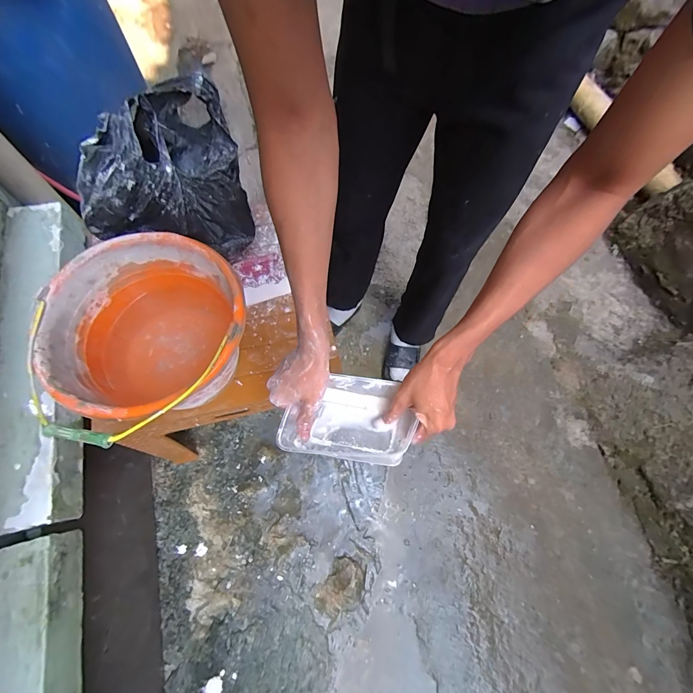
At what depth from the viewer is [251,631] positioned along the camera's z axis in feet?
2.748

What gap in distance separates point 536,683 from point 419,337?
0.916 meters

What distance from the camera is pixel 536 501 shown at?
100.6 cm

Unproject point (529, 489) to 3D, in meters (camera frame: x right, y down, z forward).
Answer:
(0.548, 0.430, 1.017)

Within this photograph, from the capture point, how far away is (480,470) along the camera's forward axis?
103.4 cm

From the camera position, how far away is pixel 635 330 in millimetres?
1139

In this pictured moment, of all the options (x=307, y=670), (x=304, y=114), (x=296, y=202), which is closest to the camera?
(x=304, y=114)

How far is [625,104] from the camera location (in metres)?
0.296

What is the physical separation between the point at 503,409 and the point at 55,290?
3.751 ft

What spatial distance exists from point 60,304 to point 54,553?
1.133 ft

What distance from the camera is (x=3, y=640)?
1.389 ft

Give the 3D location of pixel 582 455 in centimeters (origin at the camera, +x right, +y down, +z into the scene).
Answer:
(72.4, 33.3, 103.9)

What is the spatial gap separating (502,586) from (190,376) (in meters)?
0.983

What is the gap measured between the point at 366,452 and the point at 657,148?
413 millimetres

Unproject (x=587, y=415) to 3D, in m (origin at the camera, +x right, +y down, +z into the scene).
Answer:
(0.764, 0.220, 1.074)

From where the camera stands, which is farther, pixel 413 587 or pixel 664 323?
pixel 664 323

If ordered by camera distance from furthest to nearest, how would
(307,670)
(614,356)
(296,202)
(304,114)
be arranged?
(614,356)
(307,670)
(296,202)
(304,114)

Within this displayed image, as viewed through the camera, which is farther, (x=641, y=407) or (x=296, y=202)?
(x=641, y=407)

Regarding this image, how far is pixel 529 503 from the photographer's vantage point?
3.295ft

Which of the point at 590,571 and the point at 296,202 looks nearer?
the point at 296,202

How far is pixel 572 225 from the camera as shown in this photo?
0.342 metres

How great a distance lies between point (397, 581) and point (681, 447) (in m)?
0.871

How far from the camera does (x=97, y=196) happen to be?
53.7cm
